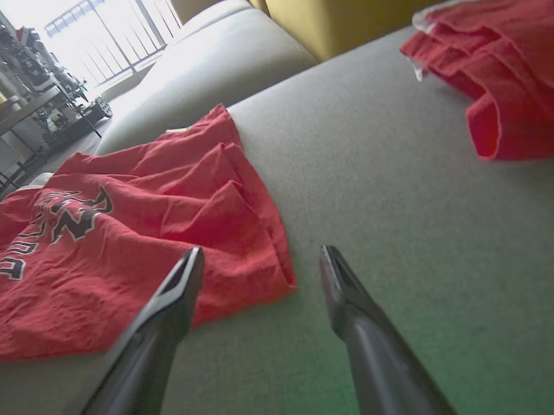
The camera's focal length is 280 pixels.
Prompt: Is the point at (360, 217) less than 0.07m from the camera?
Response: Nope

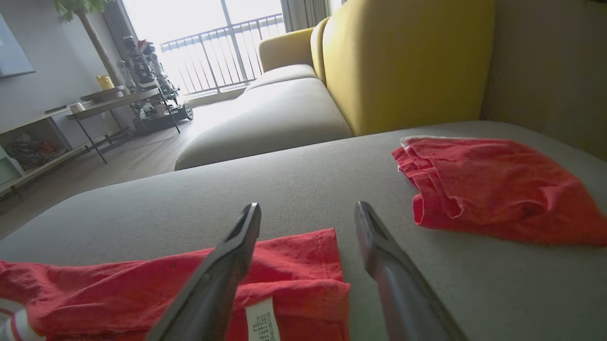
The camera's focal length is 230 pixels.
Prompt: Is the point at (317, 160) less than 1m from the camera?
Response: Yep

